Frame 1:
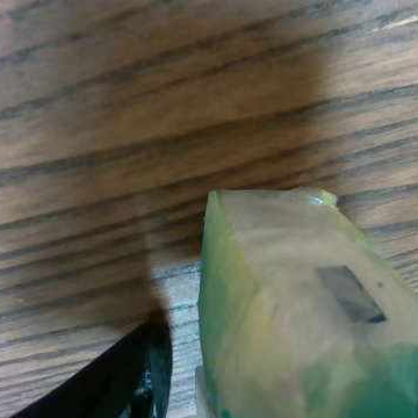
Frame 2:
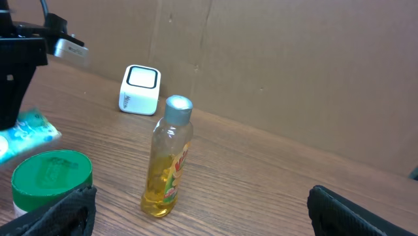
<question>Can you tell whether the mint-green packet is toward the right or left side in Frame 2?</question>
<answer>left</answer>
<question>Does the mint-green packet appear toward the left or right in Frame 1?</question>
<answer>right</answer>
